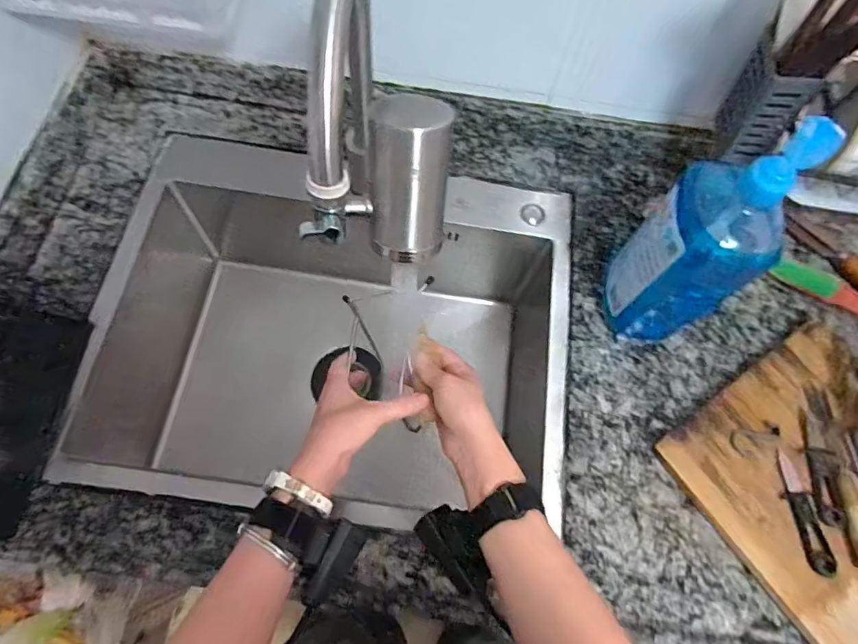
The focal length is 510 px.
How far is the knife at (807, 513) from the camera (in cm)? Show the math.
Edges: (778, 449), (830, 578)
Actual span across the view ≈ 14.1 cm
Span in pixels = √((830 - 778)² + (578 - 449)²) = 139 px
Distance from the camera = focal length × actual span / span in pixels = 510 × 14.1 / 139 = 51.7 cm
